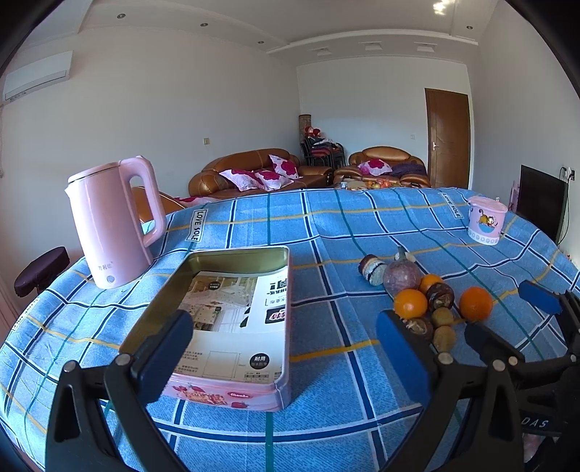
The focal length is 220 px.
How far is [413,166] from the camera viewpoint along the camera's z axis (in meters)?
2.917

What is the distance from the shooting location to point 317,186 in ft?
9.901

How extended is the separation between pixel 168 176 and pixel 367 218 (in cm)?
237.8

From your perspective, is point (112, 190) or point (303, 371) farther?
point (112, 190)

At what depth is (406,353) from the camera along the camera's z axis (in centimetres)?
7.3

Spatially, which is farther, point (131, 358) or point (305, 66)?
point (305, 66)

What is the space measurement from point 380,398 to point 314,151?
408.5 cm

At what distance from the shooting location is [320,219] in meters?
0.437

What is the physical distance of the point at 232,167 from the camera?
2.553 meters

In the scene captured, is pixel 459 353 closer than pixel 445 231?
Yes

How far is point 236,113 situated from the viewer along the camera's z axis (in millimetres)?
2749

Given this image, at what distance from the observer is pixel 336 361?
0.178 metres

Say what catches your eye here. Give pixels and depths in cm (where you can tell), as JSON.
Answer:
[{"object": "pink lidded cup", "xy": [486, 221]}, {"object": "open pink tin", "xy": [225, 391], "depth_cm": 12.8}, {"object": "pink kettle", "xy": [112, 225], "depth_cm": 29.5}]

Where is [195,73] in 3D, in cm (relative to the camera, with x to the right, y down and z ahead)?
(-112.9, -222.8, 200.3)

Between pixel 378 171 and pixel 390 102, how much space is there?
1628 mm

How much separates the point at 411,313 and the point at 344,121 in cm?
445.1

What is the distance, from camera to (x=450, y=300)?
189 mm

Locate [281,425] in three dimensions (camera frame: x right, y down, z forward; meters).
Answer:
(-0.002, 0.135, 0.129)
